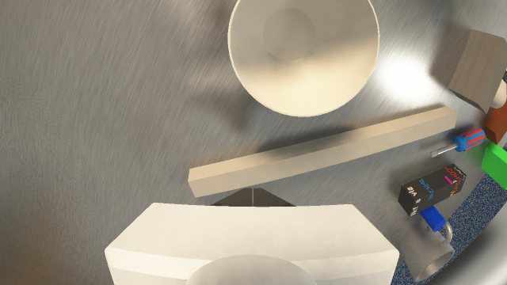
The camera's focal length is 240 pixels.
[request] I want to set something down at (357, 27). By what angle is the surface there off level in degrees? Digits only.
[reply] 72
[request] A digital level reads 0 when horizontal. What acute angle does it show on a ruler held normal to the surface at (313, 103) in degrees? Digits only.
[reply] 9
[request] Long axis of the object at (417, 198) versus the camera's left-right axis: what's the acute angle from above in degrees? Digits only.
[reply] 11
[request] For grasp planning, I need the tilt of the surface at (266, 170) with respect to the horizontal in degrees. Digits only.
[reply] 0
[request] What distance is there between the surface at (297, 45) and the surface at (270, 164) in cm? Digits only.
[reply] 9.5
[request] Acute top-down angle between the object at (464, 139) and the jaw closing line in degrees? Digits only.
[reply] 11
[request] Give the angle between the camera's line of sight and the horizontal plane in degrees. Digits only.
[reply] 60
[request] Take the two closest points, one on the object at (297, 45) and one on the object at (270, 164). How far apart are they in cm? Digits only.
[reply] 5.1
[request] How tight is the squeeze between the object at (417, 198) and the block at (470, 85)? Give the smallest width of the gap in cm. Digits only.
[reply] 10.4
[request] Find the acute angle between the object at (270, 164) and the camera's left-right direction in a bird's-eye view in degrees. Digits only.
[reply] 11
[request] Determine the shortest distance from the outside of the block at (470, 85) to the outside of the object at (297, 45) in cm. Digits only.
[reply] 14.5
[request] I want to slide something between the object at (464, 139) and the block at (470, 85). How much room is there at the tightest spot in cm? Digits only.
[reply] 5.0
